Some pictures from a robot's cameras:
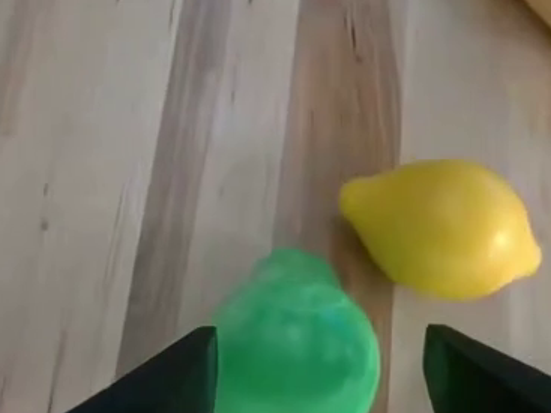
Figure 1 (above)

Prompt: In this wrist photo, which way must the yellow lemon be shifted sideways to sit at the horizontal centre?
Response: Left.

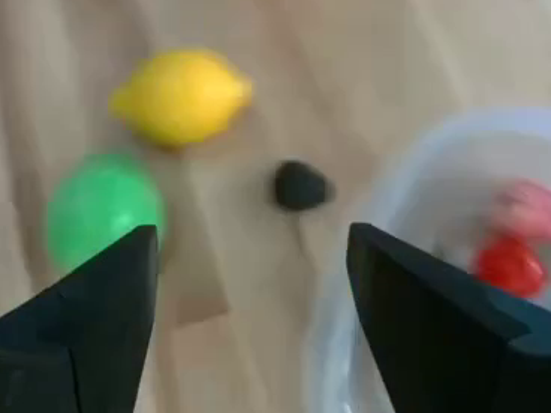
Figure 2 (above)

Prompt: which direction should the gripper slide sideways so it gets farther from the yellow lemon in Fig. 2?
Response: Right.

